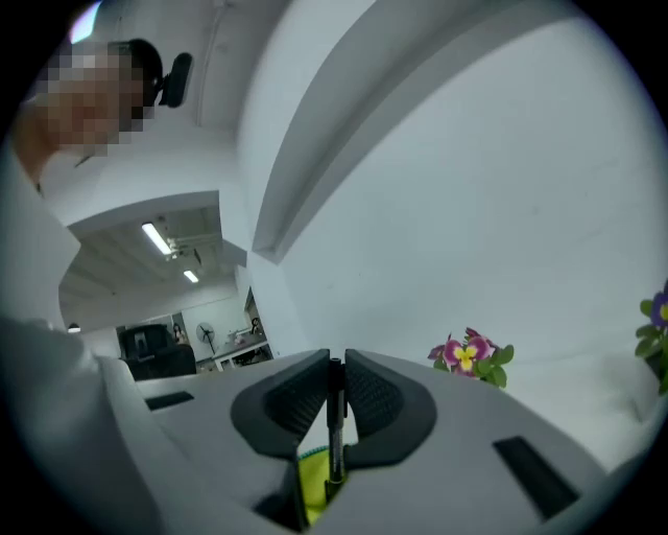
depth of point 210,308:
407.1 cm
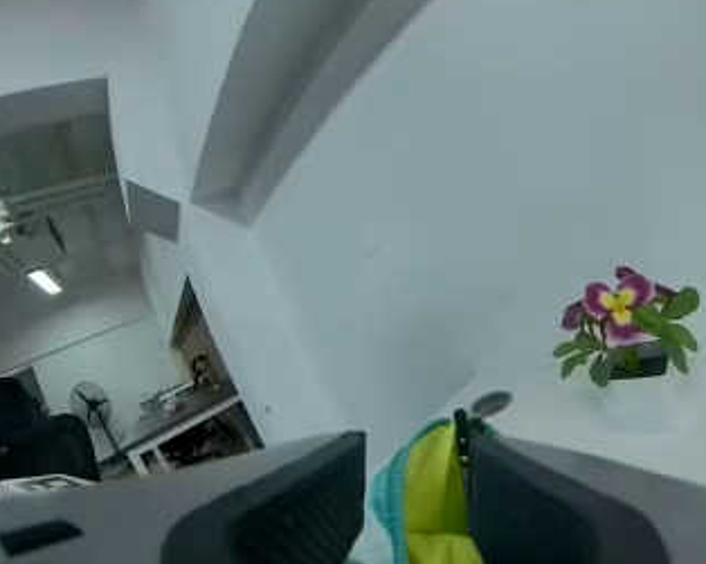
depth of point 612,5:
22.8 cm
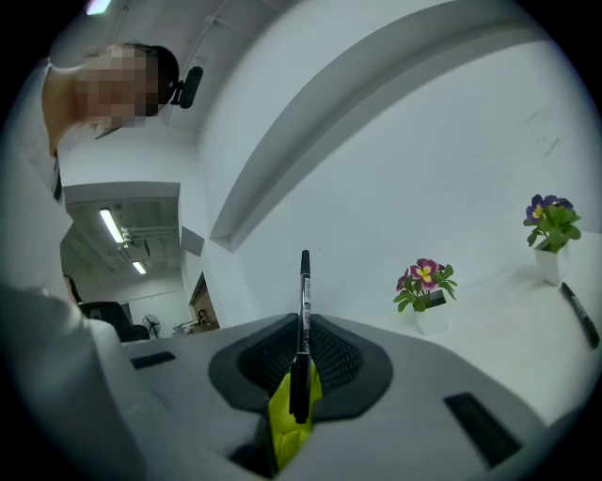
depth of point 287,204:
62.0 cm
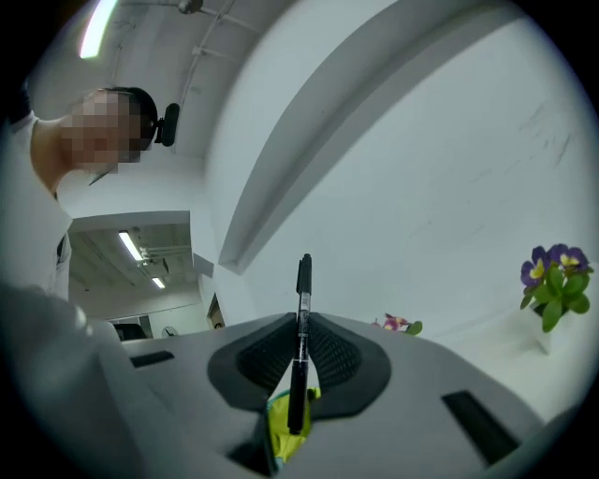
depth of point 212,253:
109.2 cm
